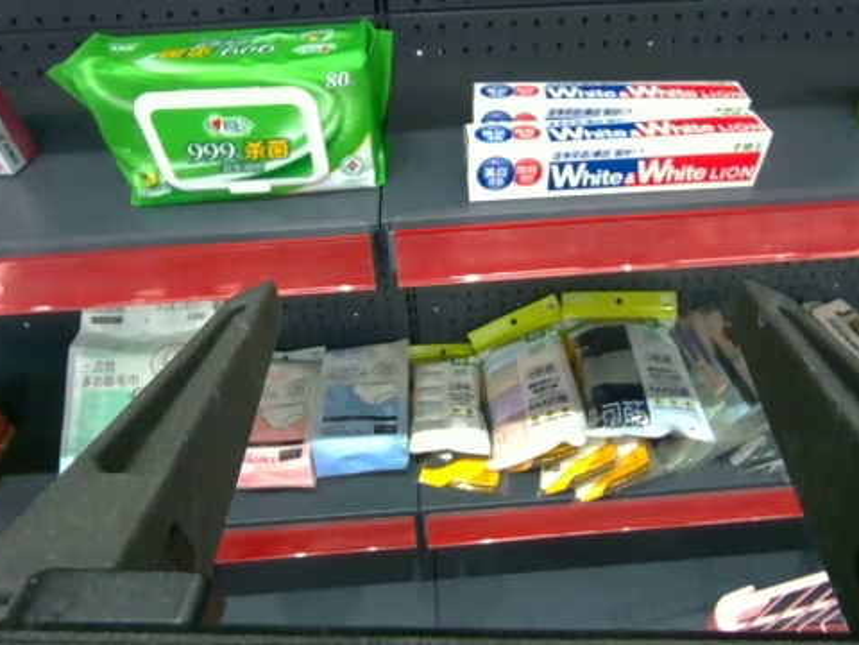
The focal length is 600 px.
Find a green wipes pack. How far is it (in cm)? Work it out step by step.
Pixel: (228, 106)
Edge pixels: (96, 121), (386, 105)
Size in pixels = sqrt((386 - 96)^2 + (121 - 105)^2) = 290 px
True size ≈ 18.2 cm
Depth = focal length * true size / size in pixels = 600 * 18.2 / 290 = 37.7 cm
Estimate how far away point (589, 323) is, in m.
0.770
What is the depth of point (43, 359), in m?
0.826
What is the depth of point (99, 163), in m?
0.472
